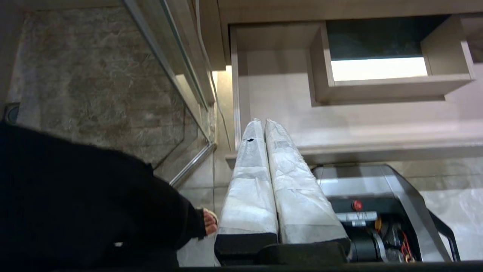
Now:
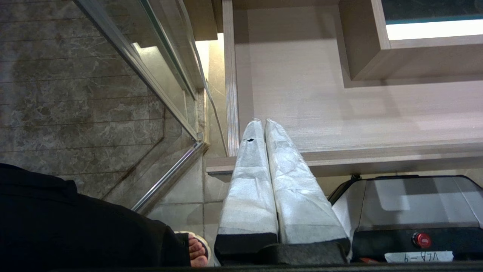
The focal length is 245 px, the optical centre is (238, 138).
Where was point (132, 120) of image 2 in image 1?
[160, 126]
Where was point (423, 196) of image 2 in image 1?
[360, 178]
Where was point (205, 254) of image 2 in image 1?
[215, 223]
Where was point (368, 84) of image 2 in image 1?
[327, 105]
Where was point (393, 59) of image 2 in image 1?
[340, 91]
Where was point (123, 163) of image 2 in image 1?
[154, 158]
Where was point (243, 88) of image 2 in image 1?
[244, 107]
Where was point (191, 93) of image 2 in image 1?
[205, 106]
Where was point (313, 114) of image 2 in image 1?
[290, 124]
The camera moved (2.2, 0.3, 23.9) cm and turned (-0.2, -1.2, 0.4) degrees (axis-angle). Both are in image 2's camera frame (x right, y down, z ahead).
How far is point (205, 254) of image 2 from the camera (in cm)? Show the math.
Match in image 1: (215, 223)
Lens distortion: small
Corrected for the turn = (215, 223) rotated by (0.2, 1.2, -0.4) degrees = (221, 222)
Parallax in y = 222 − 254 = -32 px
Pixels from centre = 222 − 138 = 84 px
Depth = (focal length × move down − pixels from centre × move ahead) ÷ parallax = (245 × 0.3 − 84 × 23.9) ÷ (-32) = (73.5 − 2007.6) ÷ (-32) = -1934.1 ÷ (-32) = 60.4 cm
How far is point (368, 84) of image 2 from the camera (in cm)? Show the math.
Match in image 1: (327, 105)
Lens distortion: small
Corrected for the turn = (327, 105) rotated by (0.2, 1.2, -0.4) degrees = (333, 103)
Parallax in x = 333 − 368 = -35 px
Pixels from centre = 333 − 238 = 95 px
Depth = (focal length × move right − pixels from centre × move ahead) ÷ parallax = (245 × 2.2 − 95 × 23.9) ÷ (-35) = (539 − 2270.5) ÷ (-35) = -1731.5 ÷ (-35) = 49.5 cm
